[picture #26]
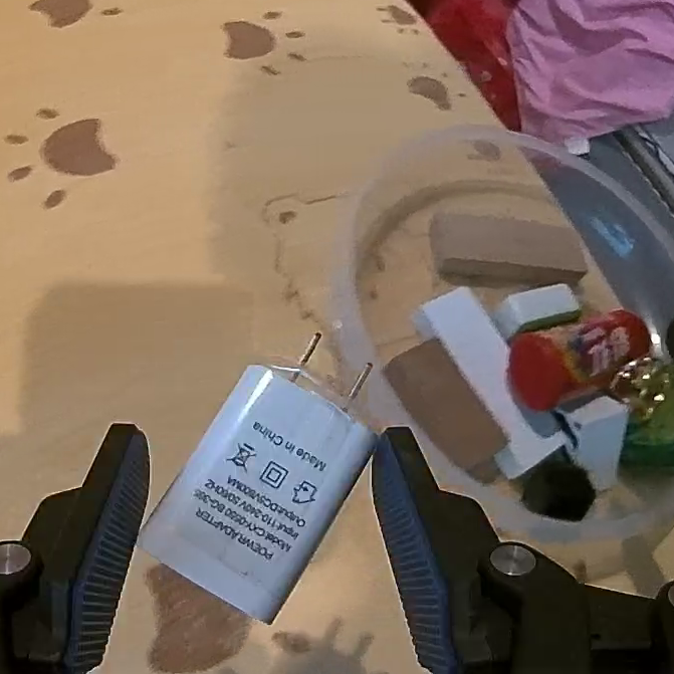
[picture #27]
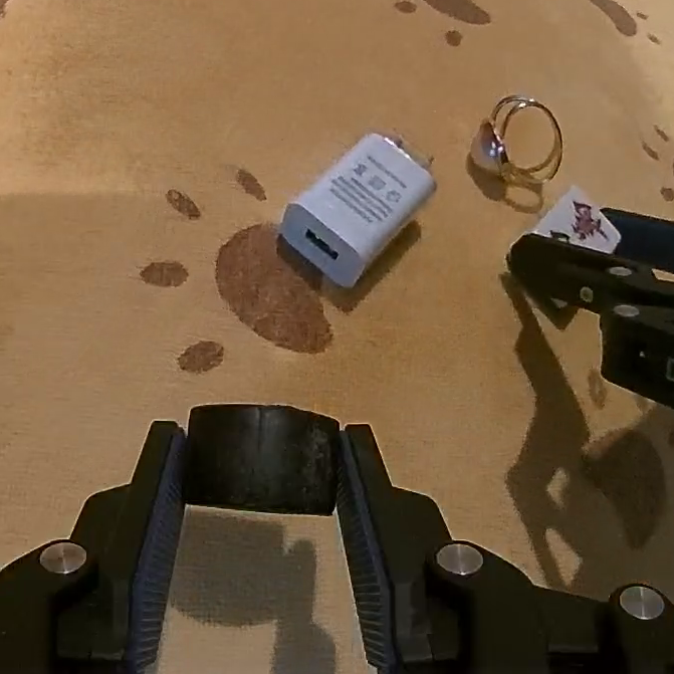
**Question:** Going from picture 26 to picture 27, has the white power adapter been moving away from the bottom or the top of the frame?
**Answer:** the bottom

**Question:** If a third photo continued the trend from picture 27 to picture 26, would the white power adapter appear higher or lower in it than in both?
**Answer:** lower

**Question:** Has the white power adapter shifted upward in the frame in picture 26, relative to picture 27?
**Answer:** no

